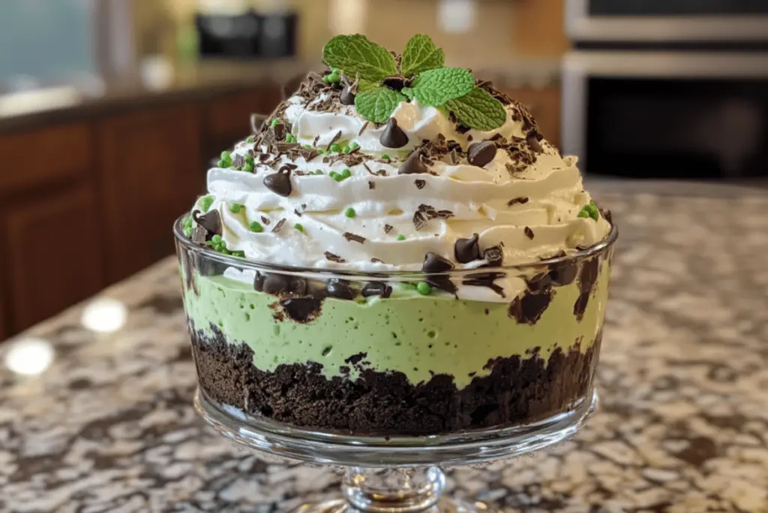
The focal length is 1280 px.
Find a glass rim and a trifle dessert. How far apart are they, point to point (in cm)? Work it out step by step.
Glass rim: pixel (385, 276), depth ≈ 49.1 cm
Trifle dessert: pixel (397, 256), depth ≈ 51.1 cm
Difference across the image ≈ 0.9 cm
Depth difference = 51.1 − 49.1 = 2.0 cm
Straight-line distance = √(difference across the image² + depth difference²) = √(0.9² + 2.0²) = 2.2 cm
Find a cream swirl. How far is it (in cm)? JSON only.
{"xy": [394, 199], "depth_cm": 52.6}
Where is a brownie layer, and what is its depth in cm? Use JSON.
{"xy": [392, 391], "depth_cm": 51.3}
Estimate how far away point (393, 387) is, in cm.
51.2
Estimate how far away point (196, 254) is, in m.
0.534
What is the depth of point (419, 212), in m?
0.523
